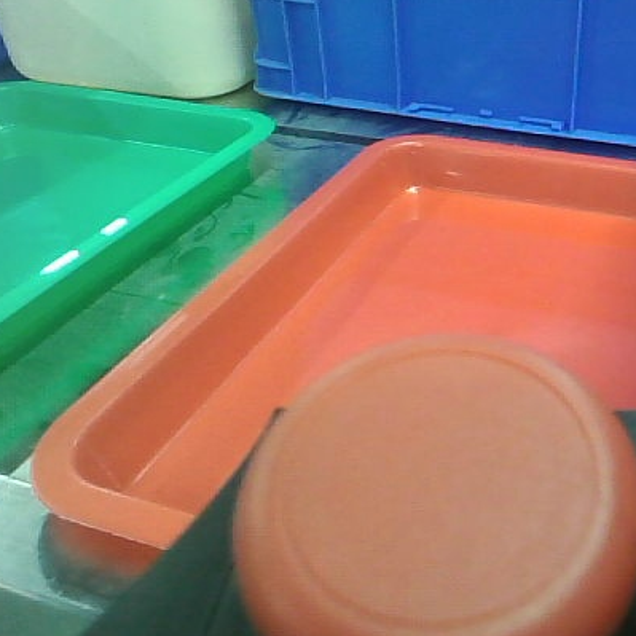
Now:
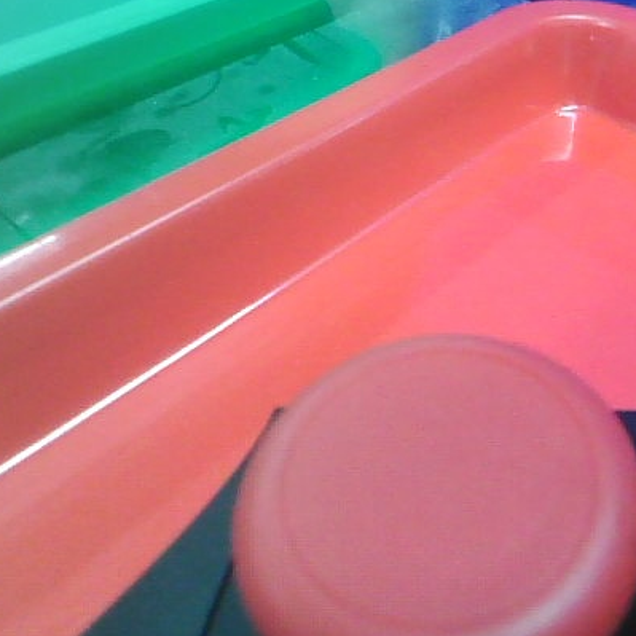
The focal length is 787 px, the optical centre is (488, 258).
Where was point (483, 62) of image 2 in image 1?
[368, 173]
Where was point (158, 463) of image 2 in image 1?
[301, 352]
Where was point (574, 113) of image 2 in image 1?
[415, 191]
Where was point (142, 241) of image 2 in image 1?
[264, 267]
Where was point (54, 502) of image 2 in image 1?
[267, 373]
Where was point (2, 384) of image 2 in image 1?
[232, 330]
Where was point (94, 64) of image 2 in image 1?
[165, 218]
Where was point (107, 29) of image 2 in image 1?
[171, 198]
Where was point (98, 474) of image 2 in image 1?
[278, 361]
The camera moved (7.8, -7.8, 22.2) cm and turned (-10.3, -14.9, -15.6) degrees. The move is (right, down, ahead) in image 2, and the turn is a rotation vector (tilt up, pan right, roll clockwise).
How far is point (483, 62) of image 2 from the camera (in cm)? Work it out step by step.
Match in image 1: (368, 173)
Lens distortion: small
Corrected for the turn = (368, 173) rotated by (10.3, 14.9, 15.6) degrees = (620, 24)
Shift in x = 620 - 483 = 137 px
Pixels from centre = 620 - 488 = 132 px
Depth = (focal length · move right - pixels from centre · move ahead) / shift = (787 · 7.8 - 132 · 22.2) / 137 = (6138.6 - 2930.4) / 137 = 3208.2 / 137 = 23.4 cm
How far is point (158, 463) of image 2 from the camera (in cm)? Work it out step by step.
Match in image 1: (301, 352)
Lens distortion: small
Corrected for the turn = (301, 352) rotated by (10.3, 14.9, 15.6) degrees = (509, 186)
Shift in x = 509 - 158 = 351 px
Pixels from centre = 509 - 488 = 21 px
Depth = (focal length · move right - pixels from centre · move ahead) / shift = (787 · 7.8 - 21 · 22.2) / 351 = (6138.6 - 466.2) / 351 = 5672.4 / 351 = 16.2 cm
